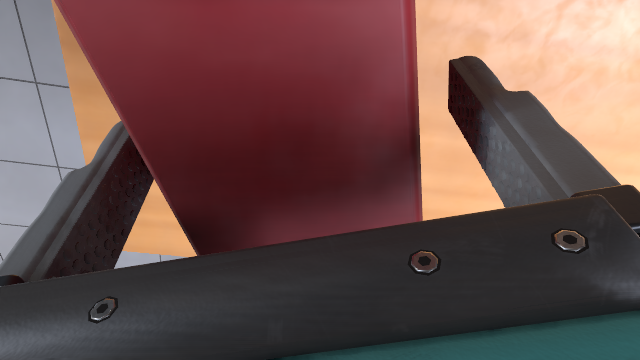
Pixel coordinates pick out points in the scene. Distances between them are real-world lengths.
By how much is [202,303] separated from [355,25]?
0.060m

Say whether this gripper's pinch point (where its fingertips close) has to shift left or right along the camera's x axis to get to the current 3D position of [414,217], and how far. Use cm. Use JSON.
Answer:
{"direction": "right", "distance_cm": 3.7}

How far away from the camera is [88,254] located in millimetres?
107

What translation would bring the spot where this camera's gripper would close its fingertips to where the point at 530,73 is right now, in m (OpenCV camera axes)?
(0.232, -0.088, 0.281)

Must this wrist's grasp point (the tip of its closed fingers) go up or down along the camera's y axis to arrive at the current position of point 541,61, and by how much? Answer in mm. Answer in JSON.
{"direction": "up", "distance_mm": 98}

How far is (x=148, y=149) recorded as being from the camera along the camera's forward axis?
0.329 feet

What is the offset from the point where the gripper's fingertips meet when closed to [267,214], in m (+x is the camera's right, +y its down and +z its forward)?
(-0.006, 0.034, -0.035)

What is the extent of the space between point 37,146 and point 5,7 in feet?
1.404

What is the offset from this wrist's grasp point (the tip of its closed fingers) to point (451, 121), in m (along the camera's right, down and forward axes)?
(0.159, -0.042, 0.314)

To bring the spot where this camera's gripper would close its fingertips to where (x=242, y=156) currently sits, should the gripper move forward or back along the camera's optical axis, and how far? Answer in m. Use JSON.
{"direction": "back", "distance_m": 0.048}

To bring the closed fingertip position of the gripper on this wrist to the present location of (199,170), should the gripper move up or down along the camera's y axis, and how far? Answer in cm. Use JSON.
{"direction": "down", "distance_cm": 2.2}

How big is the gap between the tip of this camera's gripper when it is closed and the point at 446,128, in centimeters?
35.7

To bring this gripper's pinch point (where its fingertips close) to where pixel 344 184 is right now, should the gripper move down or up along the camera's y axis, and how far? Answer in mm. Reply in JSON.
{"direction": "down", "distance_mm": 26}

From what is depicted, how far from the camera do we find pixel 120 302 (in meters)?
0.065

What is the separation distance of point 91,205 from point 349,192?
0.071 meters

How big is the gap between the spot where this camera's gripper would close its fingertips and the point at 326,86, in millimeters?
60

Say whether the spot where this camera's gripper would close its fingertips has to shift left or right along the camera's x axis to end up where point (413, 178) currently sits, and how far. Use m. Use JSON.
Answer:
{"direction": "right", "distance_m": 0.034}

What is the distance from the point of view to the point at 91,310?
0.064 meters

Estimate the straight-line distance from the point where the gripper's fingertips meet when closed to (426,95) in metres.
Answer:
0.325

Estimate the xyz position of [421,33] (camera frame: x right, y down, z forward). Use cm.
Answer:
(10.0, -14.4, 40.1)
